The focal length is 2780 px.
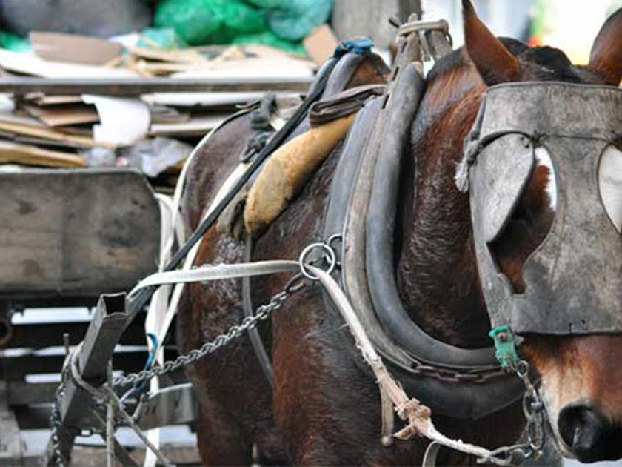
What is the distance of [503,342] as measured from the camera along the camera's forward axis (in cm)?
511

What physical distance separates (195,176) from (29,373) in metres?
2.36

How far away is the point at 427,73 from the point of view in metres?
6.14

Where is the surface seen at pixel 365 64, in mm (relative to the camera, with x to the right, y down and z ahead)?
(146, -453, 7435)

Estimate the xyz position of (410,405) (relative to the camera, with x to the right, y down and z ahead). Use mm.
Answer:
(199, 342, 5555)

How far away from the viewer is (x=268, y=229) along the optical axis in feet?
22.5

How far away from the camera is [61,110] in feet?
33.5

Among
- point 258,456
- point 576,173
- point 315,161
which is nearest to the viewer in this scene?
point 576,173

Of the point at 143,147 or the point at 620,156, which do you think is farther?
the point at 143,147

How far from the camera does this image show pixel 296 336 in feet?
20.5

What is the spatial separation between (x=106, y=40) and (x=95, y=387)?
438cm

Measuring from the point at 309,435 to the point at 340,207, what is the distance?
0.51m

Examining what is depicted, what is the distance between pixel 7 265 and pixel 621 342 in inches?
187

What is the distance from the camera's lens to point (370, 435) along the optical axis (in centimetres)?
594

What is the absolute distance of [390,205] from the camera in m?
5.82

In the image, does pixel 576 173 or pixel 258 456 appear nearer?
pixel 576 173

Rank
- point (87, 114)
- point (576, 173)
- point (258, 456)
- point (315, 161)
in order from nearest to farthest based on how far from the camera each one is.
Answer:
point (576, 173), point (315, 161), point (258, 456), point (87, 114)

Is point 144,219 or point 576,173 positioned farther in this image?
point 144,219

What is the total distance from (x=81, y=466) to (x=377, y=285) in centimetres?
383

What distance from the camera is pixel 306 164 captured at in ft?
21.6

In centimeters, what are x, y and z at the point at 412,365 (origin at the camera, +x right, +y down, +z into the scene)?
(21, 27, 572)

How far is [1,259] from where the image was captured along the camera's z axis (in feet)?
30.9

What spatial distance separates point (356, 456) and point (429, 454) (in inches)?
11.0
